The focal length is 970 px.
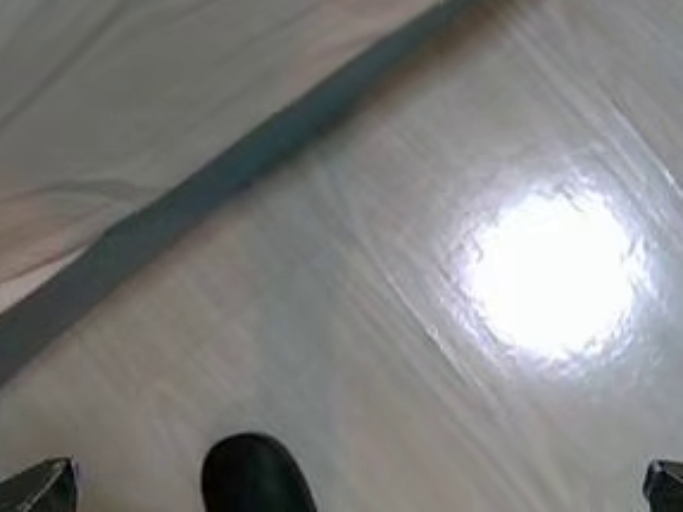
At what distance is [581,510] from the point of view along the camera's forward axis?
0.607 m

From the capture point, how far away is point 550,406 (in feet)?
2.015

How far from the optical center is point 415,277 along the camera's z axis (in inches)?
24.53

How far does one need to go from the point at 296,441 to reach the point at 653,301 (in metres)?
0.242

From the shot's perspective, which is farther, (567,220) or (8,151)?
(567,220)

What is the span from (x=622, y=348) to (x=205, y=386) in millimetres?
266

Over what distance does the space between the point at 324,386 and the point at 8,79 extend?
39.5 cm

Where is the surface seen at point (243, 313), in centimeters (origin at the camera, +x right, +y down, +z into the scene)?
(-6.3, 3.7, 62.3)

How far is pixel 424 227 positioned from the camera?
625 mm

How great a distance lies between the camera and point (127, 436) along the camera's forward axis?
2.009ft

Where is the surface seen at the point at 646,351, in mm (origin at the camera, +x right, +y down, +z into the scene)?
(191, 61, 616)

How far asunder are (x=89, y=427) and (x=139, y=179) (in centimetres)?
29.5

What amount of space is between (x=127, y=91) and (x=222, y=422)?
34.6 centimetres

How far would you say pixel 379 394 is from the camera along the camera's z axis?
0.617m

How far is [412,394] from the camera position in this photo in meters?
0.617

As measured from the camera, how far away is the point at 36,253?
0.353m

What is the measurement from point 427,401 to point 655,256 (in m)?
0.170

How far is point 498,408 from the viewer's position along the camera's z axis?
0.615 meters

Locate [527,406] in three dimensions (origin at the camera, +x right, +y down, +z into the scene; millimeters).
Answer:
(118, 96, 615)
